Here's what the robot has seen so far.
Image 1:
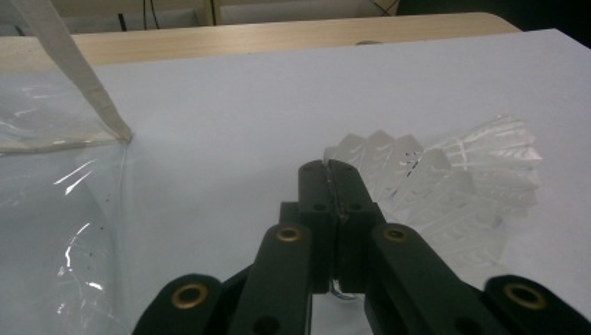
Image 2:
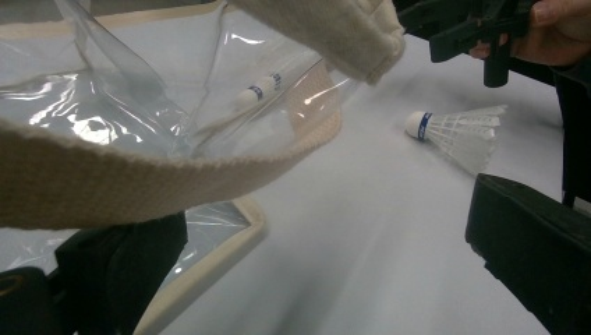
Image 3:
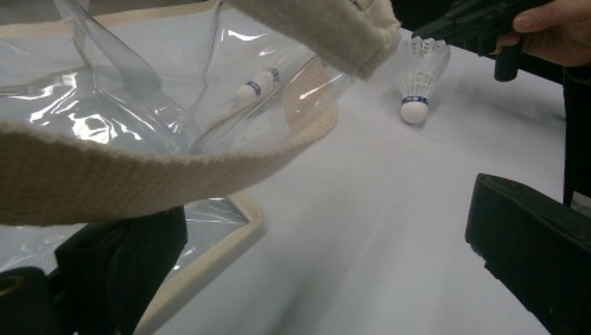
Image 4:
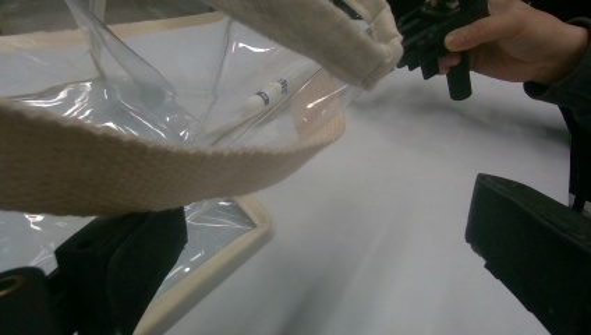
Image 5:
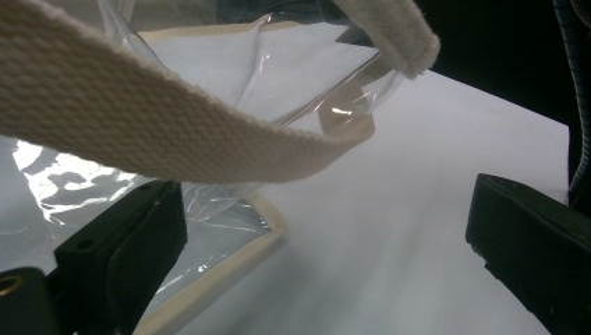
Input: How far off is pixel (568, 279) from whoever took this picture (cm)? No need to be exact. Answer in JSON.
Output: {"value_cm": 6}
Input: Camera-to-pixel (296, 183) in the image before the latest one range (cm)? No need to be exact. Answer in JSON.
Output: {"value_cm": 23}
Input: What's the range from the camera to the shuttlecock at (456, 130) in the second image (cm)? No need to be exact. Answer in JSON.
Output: {"value_cm": 26}
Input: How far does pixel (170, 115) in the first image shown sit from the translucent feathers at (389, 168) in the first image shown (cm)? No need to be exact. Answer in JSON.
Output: {"value_cm": 16}
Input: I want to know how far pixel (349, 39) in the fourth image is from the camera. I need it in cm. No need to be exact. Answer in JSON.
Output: {"value_cm": 6}
